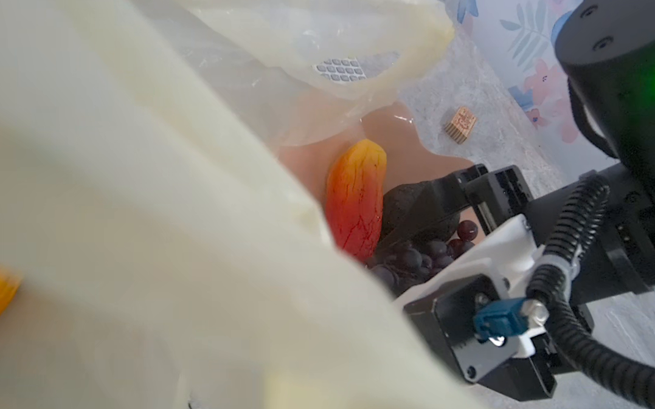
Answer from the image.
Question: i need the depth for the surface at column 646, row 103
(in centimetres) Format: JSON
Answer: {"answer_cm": 14.3}

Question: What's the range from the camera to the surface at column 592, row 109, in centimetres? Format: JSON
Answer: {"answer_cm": 16.0}

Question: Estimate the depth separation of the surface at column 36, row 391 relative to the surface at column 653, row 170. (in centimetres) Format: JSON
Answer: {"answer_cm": 4.4}

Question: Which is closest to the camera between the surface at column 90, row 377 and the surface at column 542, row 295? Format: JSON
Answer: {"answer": "surface at column 542, row 295"}

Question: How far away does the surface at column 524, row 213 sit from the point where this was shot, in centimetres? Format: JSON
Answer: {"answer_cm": 21.7}

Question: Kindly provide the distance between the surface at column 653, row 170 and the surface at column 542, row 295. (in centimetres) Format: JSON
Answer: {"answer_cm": 7.4}

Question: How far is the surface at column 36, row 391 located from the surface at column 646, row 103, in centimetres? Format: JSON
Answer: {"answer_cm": 29.6}

